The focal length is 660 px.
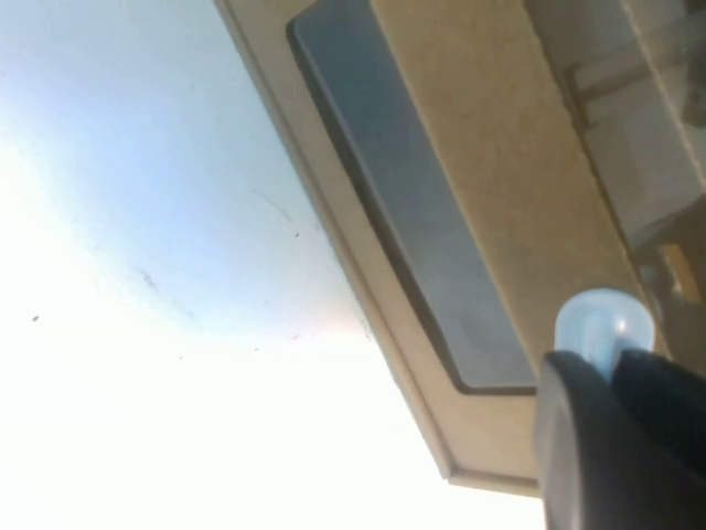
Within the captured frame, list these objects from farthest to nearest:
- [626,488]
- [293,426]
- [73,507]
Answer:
1. [293,426]
2. [73,507]
3. [626,488]

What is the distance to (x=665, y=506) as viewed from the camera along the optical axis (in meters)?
0.069

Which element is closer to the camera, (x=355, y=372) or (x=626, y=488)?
(x=626, y=488)

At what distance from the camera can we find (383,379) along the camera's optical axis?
337 millimetres

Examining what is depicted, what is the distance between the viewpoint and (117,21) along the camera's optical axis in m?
0.275

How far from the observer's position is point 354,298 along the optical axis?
12.95 inches

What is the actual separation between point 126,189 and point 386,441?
0.566 ft

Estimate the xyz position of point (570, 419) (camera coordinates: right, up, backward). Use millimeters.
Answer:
(33, -22, -99)

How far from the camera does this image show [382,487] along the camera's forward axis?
32.7 centimetres

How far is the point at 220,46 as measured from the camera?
30.6 cm

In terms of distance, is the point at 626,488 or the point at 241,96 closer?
the point at 626,488

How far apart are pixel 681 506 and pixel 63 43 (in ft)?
0.868

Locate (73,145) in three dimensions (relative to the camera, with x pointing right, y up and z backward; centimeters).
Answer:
(-10.3, 4.9, -25.6)

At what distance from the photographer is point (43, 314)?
240 millimetres

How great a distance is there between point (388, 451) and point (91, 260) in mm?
170

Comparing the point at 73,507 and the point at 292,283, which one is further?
the point at 292,283

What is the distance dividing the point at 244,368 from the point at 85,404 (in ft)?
0.221

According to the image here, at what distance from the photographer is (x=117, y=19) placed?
27.6cm

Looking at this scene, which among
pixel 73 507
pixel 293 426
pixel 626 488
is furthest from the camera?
pixel 293 426

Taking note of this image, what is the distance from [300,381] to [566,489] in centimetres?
21.0

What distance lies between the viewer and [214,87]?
0.301 m

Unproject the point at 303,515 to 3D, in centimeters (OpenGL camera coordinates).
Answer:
(-1.8, -10.7, -29.6)

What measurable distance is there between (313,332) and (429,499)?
109mm
